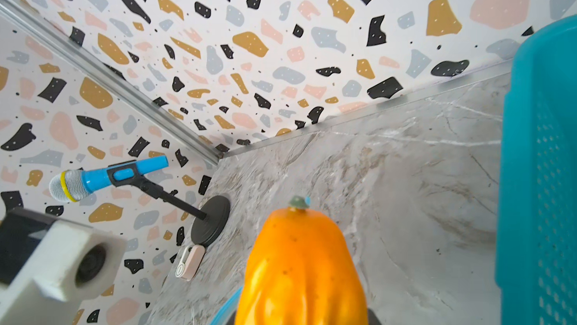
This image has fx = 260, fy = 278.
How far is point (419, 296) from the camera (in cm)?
26.5
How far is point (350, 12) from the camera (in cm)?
37.0
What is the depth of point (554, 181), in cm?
19.6
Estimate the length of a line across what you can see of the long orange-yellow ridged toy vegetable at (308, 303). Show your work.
Real size ≈ 3.4 cm
Opposite edges: (239, 303), (365, 303)
Size in the image = 365 - 239 = 126 px
